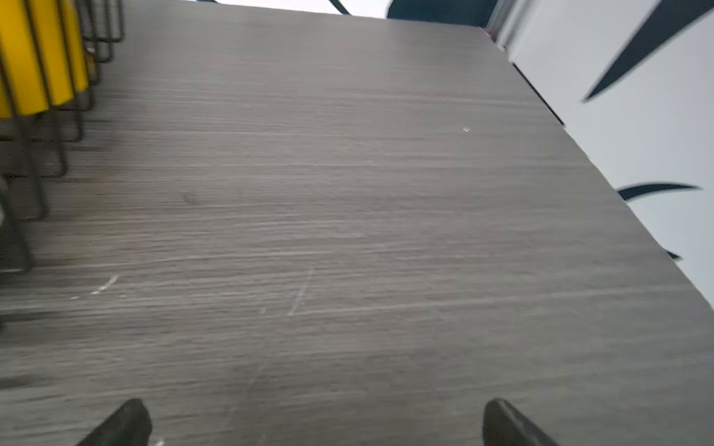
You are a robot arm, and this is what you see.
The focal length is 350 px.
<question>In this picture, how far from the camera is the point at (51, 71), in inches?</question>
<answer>Depth: 6.7 in.</answer>
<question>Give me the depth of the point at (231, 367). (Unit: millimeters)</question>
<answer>Approximately 145 mm.</answer>
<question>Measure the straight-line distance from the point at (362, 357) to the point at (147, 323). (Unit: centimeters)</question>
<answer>Roughly 9.9 cm.</answer>
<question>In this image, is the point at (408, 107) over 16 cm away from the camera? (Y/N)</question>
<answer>Y</answer>
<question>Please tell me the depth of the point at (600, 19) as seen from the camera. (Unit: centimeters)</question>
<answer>Approximately 37.2 cm.</answer>
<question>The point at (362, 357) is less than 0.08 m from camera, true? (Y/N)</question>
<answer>N</answer>
